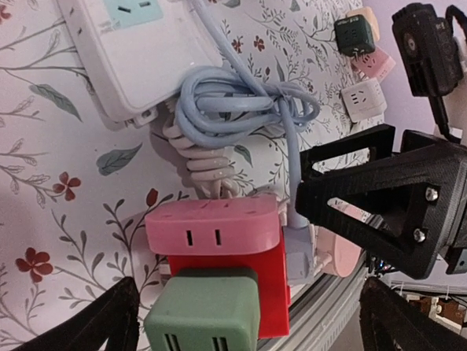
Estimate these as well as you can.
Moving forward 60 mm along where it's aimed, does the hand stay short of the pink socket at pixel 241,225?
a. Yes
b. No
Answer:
b. No
